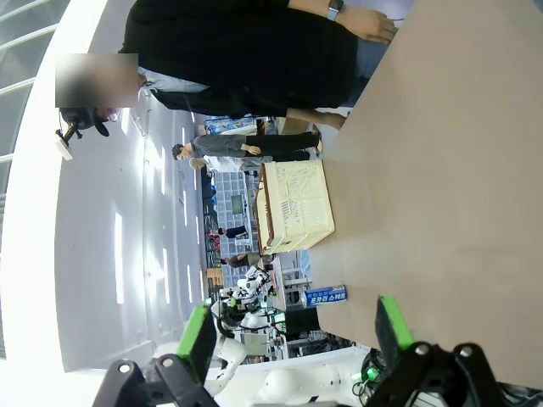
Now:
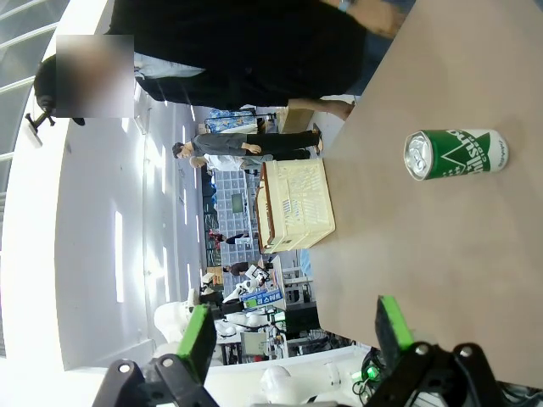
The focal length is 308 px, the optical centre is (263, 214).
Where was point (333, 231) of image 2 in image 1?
[333, 233]
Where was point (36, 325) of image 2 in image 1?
[36, 326]
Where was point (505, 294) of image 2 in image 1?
[502, 294]
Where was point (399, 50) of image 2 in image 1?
[397, 52]
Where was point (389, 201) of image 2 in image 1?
[387, 202]
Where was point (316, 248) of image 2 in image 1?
[315, 249]
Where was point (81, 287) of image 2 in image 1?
[81, 289]
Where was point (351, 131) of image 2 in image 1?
[349, 134]
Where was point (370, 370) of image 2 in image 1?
[370, 371]
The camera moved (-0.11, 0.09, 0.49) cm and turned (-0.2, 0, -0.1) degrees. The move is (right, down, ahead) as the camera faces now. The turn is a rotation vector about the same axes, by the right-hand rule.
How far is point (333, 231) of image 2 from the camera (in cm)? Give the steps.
Same point in image 1: (333, 233)
Lens distortion: small
Without the rotation = (333, 233) rotated by (0.2, 0, 0.1) degrees = (333, 232)
Parallax in y = 232 - 231 = 1 px, too small to triangulate
Depth ≈ 107.4 cm
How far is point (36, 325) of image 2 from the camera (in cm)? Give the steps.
Same point in image 1: (36, 326)
Lens distortion: too large to triangulate
Depth ≈ 224.1 cm
